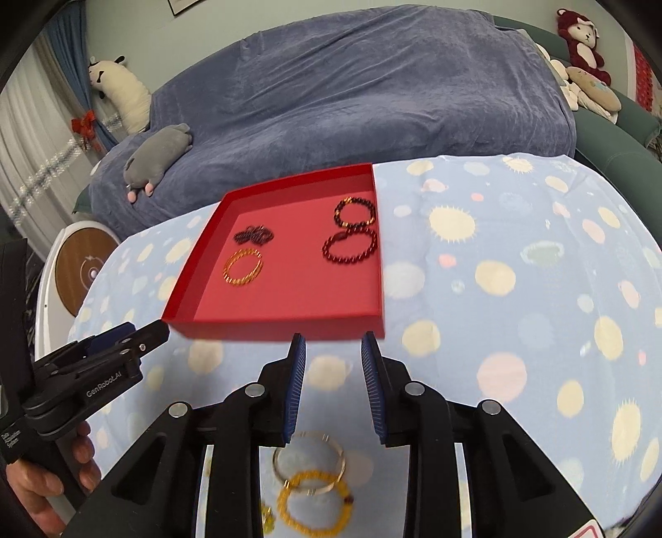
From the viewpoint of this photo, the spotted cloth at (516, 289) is 0.214 m away.
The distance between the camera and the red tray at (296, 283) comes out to 0.291 m.
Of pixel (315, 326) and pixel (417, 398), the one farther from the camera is pixel (315, 326).
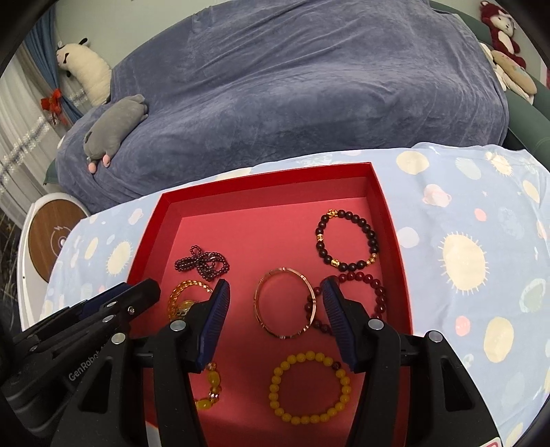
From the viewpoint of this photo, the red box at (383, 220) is 0.159 m away.
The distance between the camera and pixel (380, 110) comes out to 0.542 m.
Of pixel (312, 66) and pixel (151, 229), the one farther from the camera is pixel (312, 66).
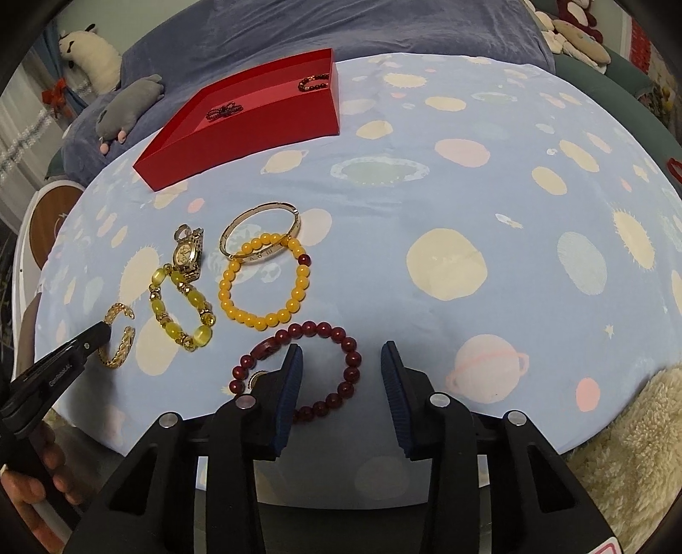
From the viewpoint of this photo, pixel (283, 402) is 0.083 m away.
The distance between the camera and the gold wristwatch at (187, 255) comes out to 0.166 m.
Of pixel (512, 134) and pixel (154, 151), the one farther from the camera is pixel (154, 151).
